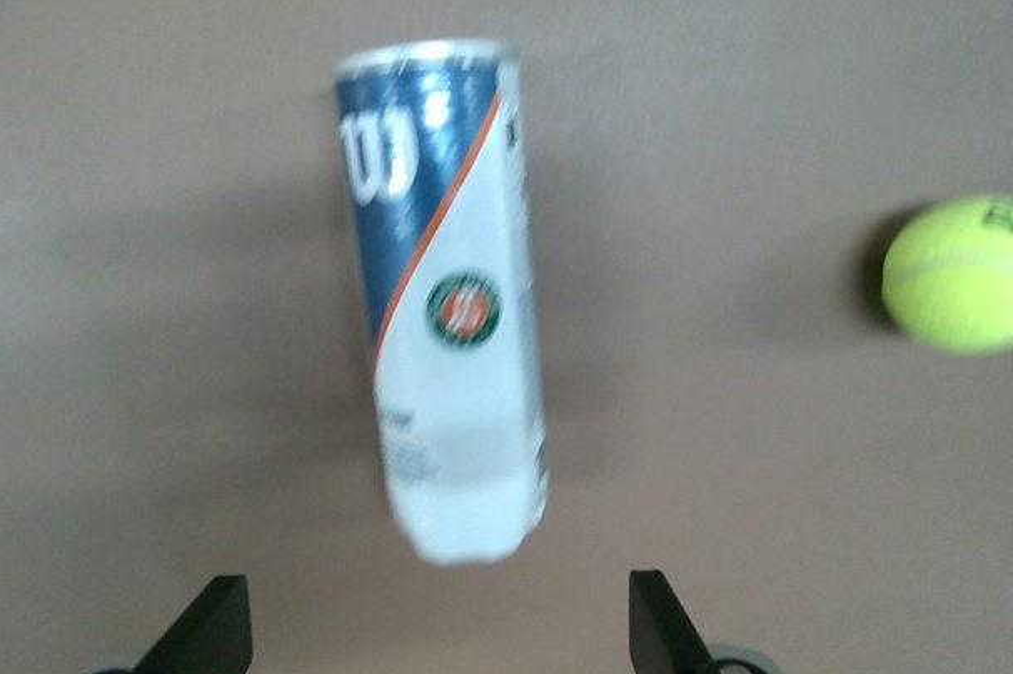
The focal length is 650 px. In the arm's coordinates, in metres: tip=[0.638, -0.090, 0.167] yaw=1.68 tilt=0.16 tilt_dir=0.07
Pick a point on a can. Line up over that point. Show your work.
Can: pixel (446, 302)
Going straight down, the gripper lands at: (456, 421)
Gap right in the picture ≈ -0.004 m
Gap up in the picture ≈ 0.050 m
Picture right, in the arm's axes = (cos(yaw), sin(yaw)) = (cos(1.68), sin(1.68)) = (-0.109, 0.994)
Picture up, in the arm's axes = (-sin(yaw), cos(yaw)) = (-0.994, -0.109)
Move = gap right × picture right + gap up × picture up = -0.004 × (-0.109, 0.994) + 0.050 × (-0.994, -0.109) = (-0.049, -0.009) m
New position = tip + move = (0.638, -0.090) + (-0.049, -0.009) = (0.589, -0.099) m
Length of the move = √((-0.049)² + (-0.009)²) = 0.050 m
Lined up already (within 0.02 m)? 0.050 ≥ 0.02, so no
